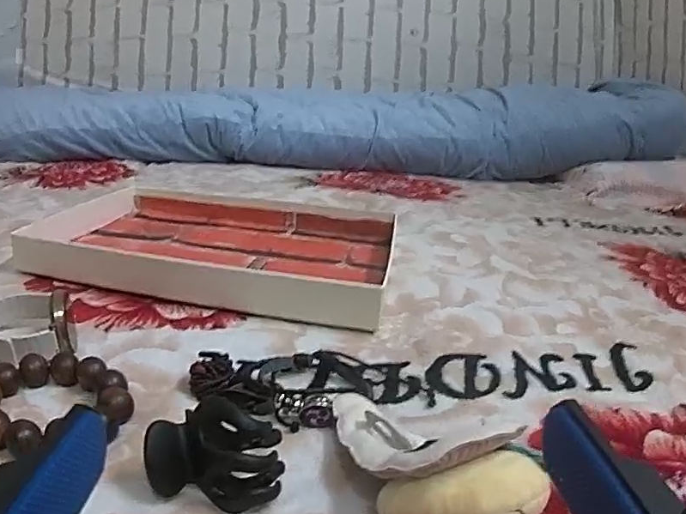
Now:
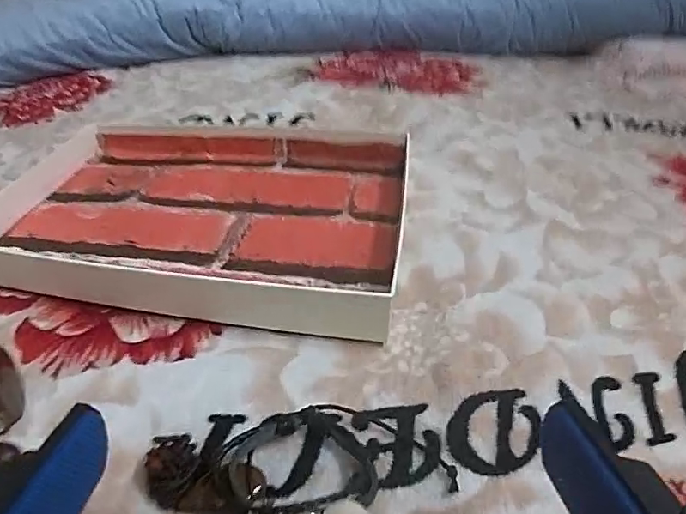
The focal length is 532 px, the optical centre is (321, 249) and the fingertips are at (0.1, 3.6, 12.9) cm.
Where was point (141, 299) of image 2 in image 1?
[180, 292]
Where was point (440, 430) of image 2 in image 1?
[420, 375]
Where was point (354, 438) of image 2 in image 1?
[355, 372]
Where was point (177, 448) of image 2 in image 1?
[218, 360]
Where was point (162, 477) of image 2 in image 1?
[205, 376]
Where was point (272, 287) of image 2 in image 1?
[290, 278]
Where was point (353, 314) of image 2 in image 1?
[353, 302]
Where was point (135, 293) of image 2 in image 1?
[176, 285]
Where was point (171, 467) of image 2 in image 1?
[212, 370]
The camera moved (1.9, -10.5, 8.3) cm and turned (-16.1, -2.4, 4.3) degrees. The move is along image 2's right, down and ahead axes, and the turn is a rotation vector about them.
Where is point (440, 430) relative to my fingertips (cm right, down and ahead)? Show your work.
In image 1: (420, 375)
Lens distortion: small
Without the rotation = (420, 375) rotated by (16.1, 2.4, -4.3) degrees = (444, 215)
Shift in y = 215 - 430 = -215 px
Pixels from centre = 215 - 249 = -34 px
Depth = (focal length * move down - pixels from centre * move ahead) / shift = (532 * (-10.5) - (-34) * 8.3) / (-215) = (-5586 - (-282.2)) / (-215) = -5303.8 / (-215) = 24.7 cm
Right of the camera ~ 5.9 cm
Down from the camera ~ 9.0 cm
Offset = (right, down, depth) - fingertips = (5.9, 9.0, 24.7) - (0.1, 3.6, 12.9) = (5.8, 5.4, 11.8) cm
Between the fingers? no
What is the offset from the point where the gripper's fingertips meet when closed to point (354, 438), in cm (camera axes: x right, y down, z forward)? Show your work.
In image 1: (355, 372)
Lens distortion: small
Without the rotation = (355, 372) rotated by (16.1, 2.4, -4.3) degrees = (380, 217)
Shift in y = 217 - 438 = -221 px
Pixels from centre = 217 - 249 = -32 px
Depth = (focal length * move down - pixels from centre * move ahead) / shift = (532 * (-10.5) - (-32) * 8.3) / (-221) = (-5586 - (-265.6)) / (-221) = -5320.4 / (-221) = 24.1 cm
Right of the camera ~ 1.6 cm
Down from the camera ~ 9.0 cm
Offset = (right, down, depth) - fingertips = (1.6, 9.0, 24.1) - (0.1, 3.6, 12.9) = (1.5, 5.4, 11.2) cm
Between the fingers? no
